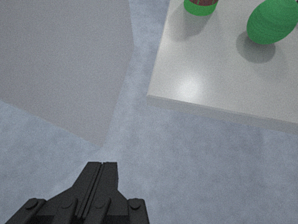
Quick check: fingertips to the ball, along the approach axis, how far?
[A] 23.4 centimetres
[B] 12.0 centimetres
B
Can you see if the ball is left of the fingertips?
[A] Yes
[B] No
B
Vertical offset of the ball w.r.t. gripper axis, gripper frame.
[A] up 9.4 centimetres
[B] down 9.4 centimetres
A
